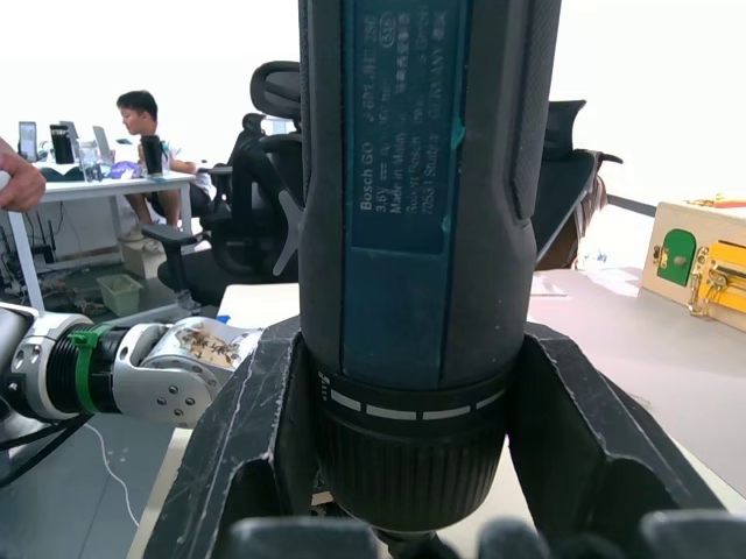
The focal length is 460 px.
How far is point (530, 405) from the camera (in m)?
0.075
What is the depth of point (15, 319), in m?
0.304
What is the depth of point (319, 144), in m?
0.063
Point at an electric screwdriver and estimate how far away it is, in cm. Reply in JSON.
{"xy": [426, 96], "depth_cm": 5.8}
